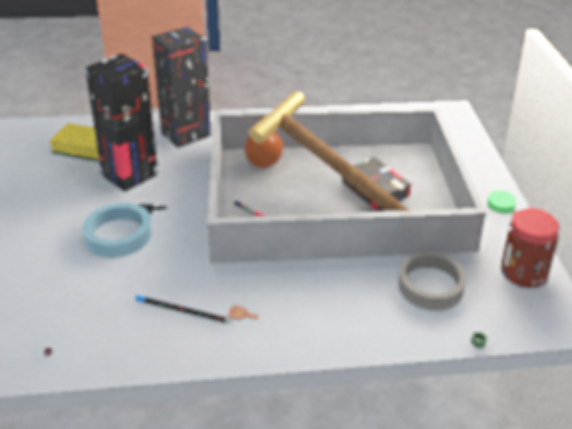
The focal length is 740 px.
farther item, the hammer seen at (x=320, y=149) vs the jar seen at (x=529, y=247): hammer
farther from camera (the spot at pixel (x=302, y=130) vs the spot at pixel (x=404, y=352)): spot at pixel (x=302, y=130)
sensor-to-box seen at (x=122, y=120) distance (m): 1.141
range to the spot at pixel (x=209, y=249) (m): 1.072
